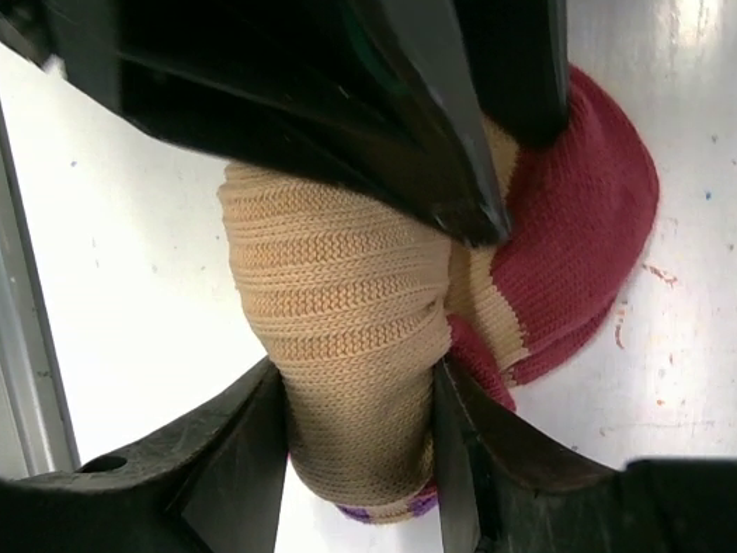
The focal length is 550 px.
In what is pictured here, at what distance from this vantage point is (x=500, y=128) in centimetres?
13.4

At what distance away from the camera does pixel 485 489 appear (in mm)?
60

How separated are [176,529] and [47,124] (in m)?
0.187

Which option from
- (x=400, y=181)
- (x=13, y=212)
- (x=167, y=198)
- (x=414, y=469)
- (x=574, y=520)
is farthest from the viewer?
(x=13, y=212)

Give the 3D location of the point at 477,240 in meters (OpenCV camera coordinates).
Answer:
(0.023, -0.008, 0.118)

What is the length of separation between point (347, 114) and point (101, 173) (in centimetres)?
14.0

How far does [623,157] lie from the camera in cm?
12.8

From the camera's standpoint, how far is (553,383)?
154 millimetres

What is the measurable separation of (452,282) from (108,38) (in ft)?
0.295

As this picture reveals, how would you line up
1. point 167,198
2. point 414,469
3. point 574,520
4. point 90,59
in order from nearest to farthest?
point 574,520
point 90,59
point 414,469
point 167,198

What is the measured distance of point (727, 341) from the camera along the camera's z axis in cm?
13.4

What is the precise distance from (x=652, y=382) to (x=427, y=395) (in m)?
0.064

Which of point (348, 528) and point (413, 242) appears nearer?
point (413, 242)

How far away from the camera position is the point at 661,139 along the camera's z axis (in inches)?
5.11

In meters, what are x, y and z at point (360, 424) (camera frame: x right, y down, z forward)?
(-0.002, 0.032, 0.120)

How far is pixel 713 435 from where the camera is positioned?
14.1cm

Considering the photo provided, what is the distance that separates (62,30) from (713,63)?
12.9cm

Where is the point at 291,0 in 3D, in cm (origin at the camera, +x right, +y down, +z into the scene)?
(-1.1, -3.9, 7.8)

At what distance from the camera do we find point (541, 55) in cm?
11.1

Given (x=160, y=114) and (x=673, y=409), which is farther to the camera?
(x=673, y=409)

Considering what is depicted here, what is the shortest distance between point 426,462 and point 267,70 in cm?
9.2

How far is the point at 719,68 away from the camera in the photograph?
122 millimetres
